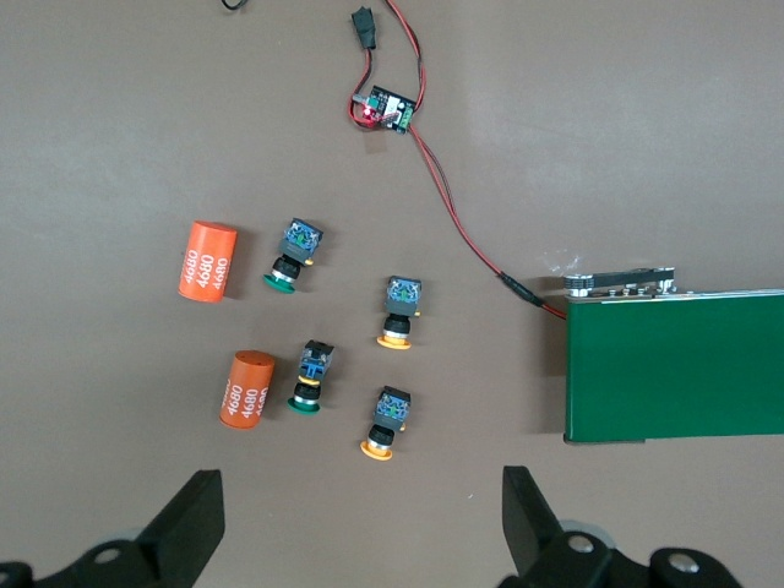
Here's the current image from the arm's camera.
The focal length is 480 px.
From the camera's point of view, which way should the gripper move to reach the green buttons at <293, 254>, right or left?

left

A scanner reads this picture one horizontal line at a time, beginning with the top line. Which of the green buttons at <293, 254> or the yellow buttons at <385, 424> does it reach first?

the green buttons

